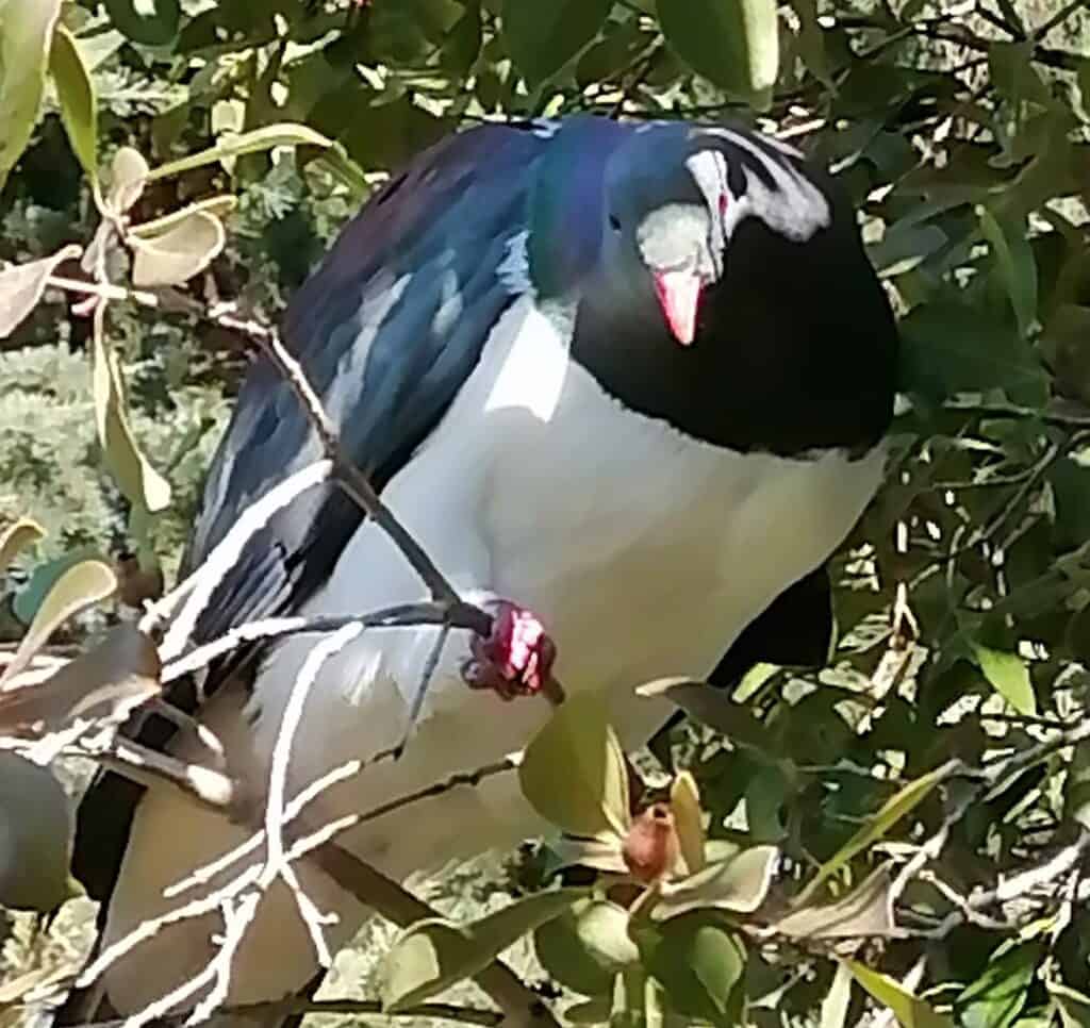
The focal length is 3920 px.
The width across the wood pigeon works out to 6.8 in.
